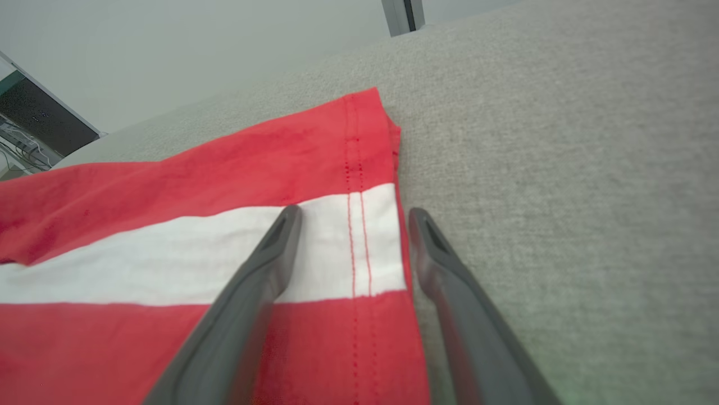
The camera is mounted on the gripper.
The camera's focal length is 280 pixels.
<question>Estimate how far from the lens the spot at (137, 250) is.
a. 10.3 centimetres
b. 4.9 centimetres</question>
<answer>a</answer>
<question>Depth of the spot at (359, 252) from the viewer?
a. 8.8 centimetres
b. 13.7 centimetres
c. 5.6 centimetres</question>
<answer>a</answer>
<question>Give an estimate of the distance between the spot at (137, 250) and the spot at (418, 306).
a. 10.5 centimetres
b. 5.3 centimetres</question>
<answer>a</answer>
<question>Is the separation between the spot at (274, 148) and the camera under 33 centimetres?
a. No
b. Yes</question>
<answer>b</answer>
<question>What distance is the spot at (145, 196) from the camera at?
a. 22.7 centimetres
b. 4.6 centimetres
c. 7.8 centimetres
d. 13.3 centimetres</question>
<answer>d</answer>
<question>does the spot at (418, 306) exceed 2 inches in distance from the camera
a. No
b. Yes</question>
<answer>b</answer>
